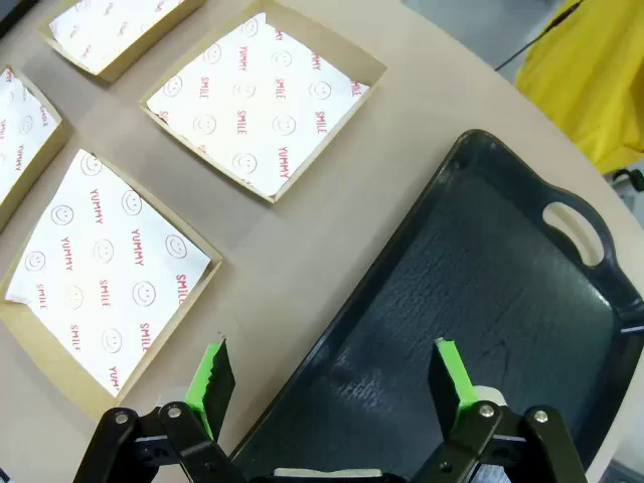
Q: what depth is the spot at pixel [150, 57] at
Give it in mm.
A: 265 millimeters
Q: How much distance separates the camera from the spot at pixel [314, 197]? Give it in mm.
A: 263 millimeters
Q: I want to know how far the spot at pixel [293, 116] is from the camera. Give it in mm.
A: 271 millimeters
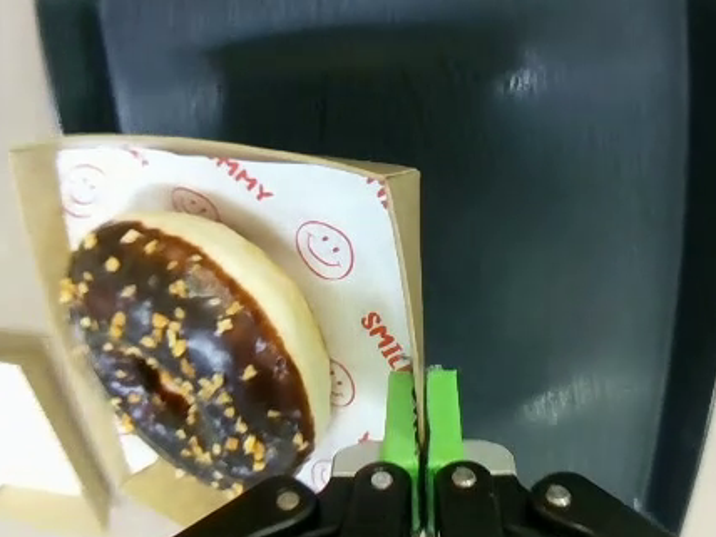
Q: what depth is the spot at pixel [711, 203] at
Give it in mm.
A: 227 millimeters
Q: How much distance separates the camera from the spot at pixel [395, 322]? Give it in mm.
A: 147 millimeters
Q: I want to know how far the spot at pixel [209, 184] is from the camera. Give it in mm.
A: 152 millimeters
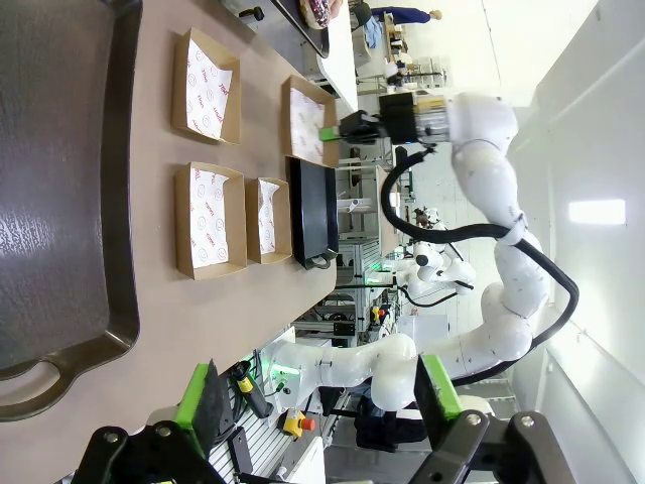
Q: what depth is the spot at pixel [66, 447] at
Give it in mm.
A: 239 millimeters
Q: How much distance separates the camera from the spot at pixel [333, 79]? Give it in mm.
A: 1216 millimeters
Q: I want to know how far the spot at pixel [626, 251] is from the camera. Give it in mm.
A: 1939 millimeters
